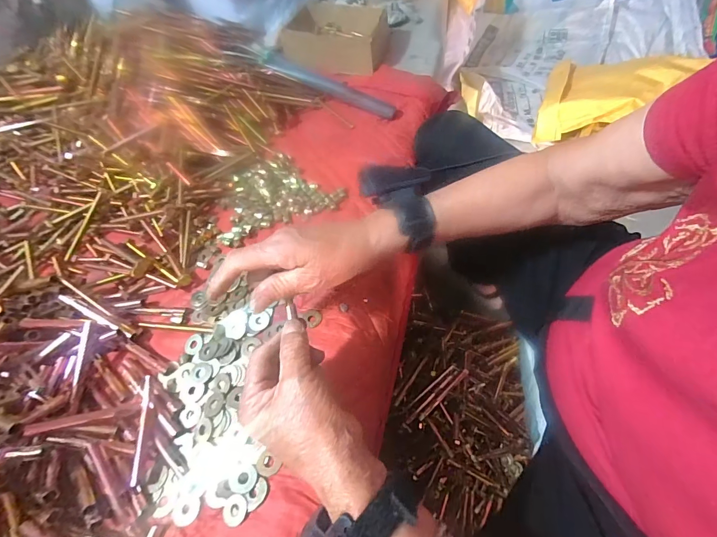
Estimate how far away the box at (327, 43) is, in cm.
71.3
